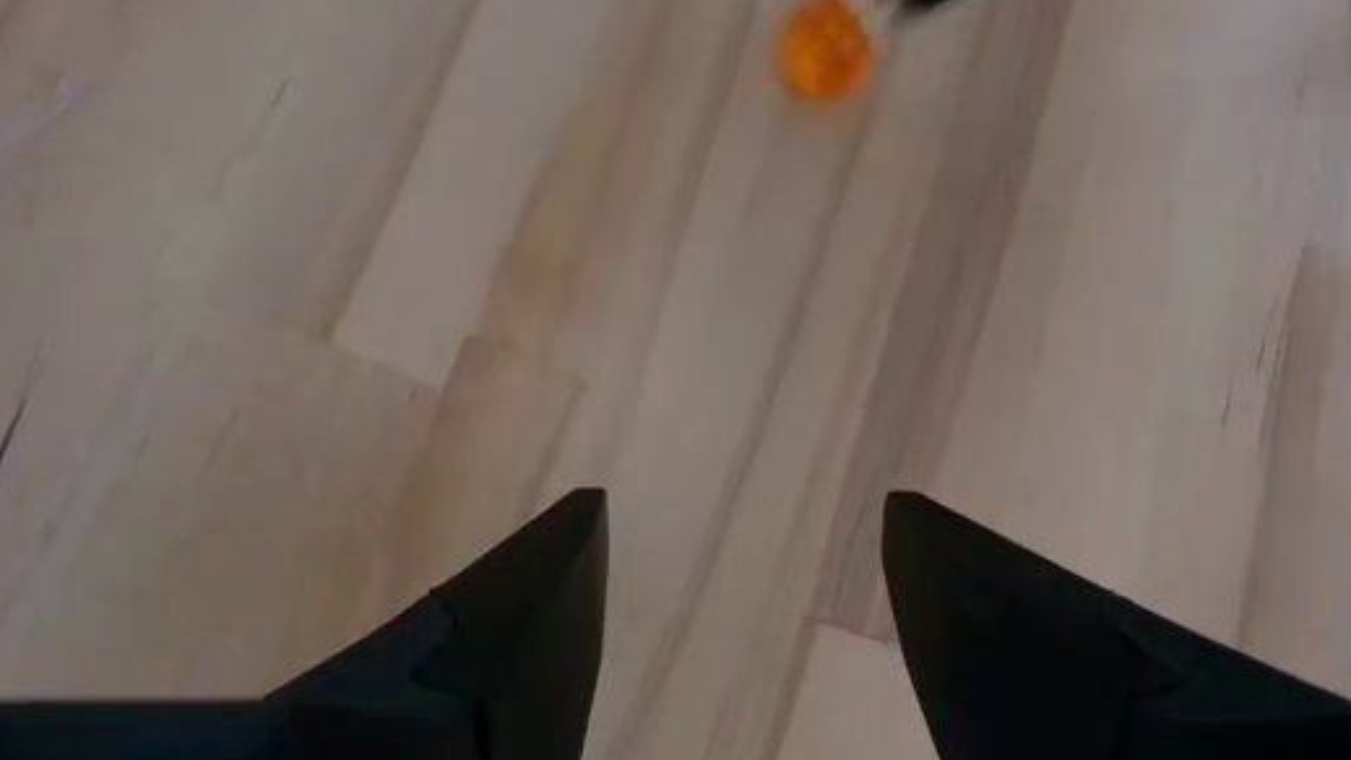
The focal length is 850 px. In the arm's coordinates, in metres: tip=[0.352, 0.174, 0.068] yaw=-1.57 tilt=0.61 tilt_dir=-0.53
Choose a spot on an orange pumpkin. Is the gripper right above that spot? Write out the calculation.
Orange pumpkin: pixel (826, 40)
Going straight down, the gripper lands at: (619, 531)
Gap right in the image ≈ 0.045 m
Gap up in the image ≈ 0.114 m
Image right, in the arm's axes = (cos(yaw), sin(yaw)) = (cos(-1.57), sin(-1.57)) = (0.001, -1.000)
Image up, in the arm's axes = (-sin(yaw), cos(yaw)) = (1.000, 0.001)
Move = gap right * image right + gap up * image up = 0.045 * (0.001, -1.000) + 0.114 * (1.000, 0.001) = (0.114, -0.045) m
Goal = tip + move = (0.352, 0.174) + (0.114, -0.045) = (0.466, 0.129) m
Length of the move = sqrt(0.114^2 + (-0.045)^2) = 0.123 m
Lined up (within 0.02 m)? 0.123 >= 0.02, so no
